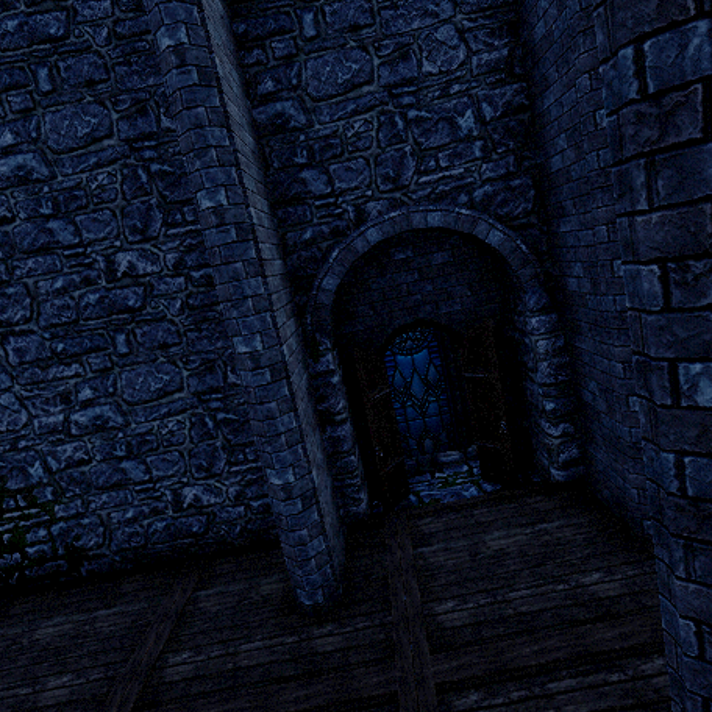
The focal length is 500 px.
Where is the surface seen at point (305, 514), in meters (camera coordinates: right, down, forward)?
(-0.56, 1.77, 5.66)

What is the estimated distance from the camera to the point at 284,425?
5.47m

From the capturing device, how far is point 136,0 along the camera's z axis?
6.31 metres

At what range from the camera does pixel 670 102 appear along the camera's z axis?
161 cm

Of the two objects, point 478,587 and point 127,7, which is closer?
point 478,587

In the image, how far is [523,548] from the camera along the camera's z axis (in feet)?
20.3

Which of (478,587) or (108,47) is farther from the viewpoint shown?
(108,47)

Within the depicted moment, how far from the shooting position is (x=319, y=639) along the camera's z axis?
5.47m

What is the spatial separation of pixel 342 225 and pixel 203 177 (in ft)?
7.40

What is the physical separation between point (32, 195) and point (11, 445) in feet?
11.7

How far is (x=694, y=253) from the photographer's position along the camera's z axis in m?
1.69

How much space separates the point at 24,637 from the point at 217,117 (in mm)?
6882

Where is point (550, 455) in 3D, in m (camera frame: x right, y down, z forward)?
(2.86, 1.45, 7.25)

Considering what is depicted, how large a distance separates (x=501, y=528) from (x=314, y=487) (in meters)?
2.72

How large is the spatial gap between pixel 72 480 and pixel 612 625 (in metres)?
7.22

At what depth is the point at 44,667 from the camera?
6.04m

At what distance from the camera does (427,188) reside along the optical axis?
6649mm

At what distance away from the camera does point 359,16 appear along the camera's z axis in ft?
20.6

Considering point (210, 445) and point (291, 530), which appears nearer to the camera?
point (291, 530)

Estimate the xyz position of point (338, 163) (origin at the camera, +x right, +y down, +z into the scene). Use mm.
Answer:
(-229, -2571, 6615)

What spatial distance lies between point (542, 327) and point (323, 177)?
141 inches
